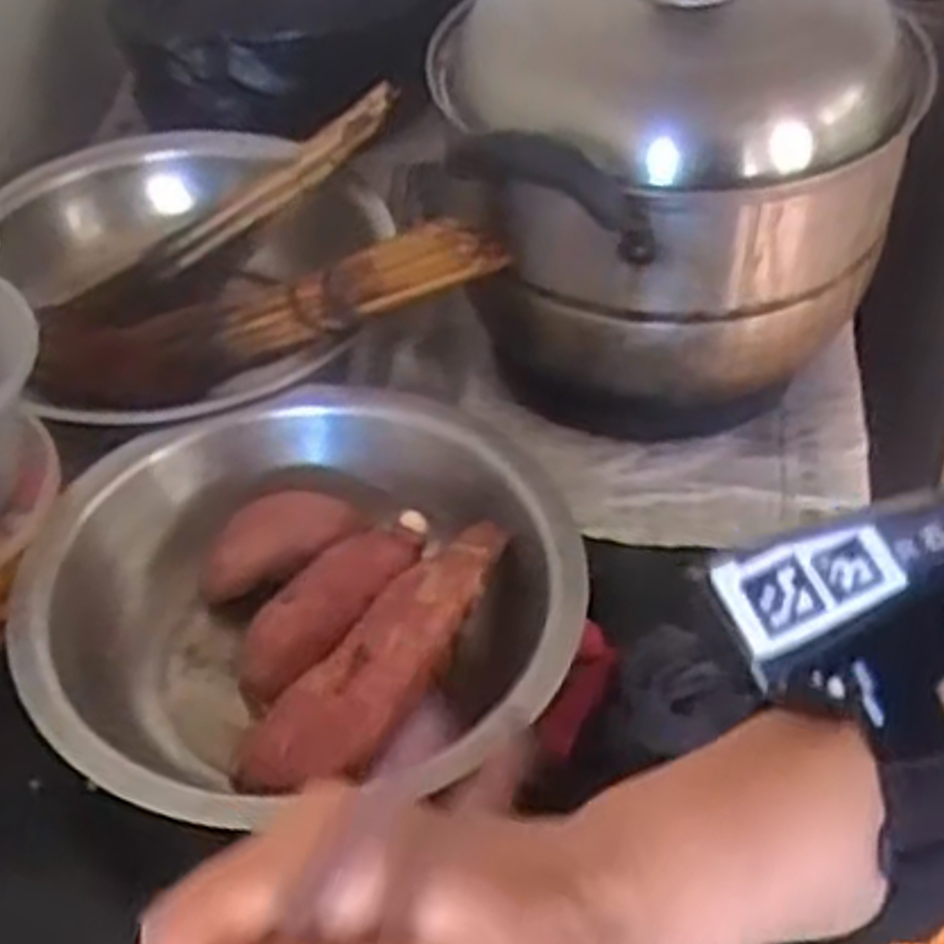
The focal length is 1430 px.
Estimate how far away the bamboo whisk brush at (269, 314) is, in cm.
80.2
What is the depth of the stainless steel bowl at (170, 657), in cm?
67.8
